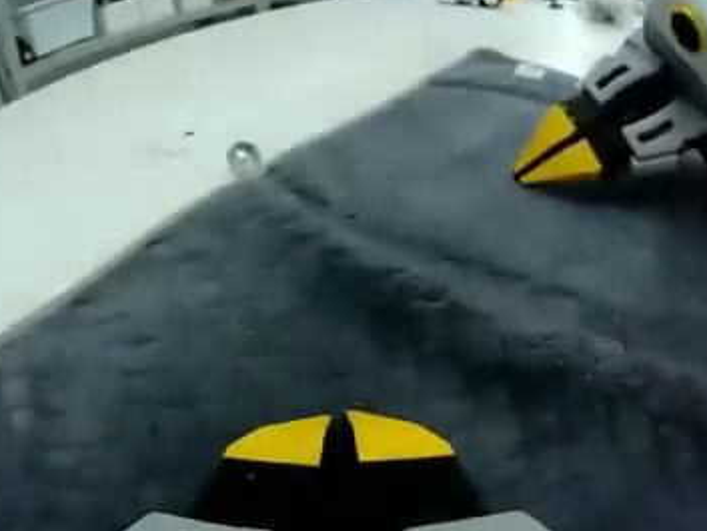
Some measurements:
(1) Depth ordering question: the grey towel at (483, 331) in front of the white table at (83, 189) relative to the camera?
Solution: yes
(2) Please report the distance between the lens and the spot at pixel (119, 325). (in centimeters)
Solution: 16.0 cm
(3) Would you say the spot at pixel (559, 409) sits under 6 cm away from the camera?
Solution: no
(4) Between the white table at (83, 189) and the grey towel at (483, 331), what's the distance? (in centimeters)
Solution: 29.0 cm
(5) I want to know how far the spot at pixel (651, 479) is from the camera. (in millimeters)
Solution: 98 mm
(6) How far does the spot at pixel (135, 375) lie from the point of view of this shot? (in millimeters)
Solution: 141 mm
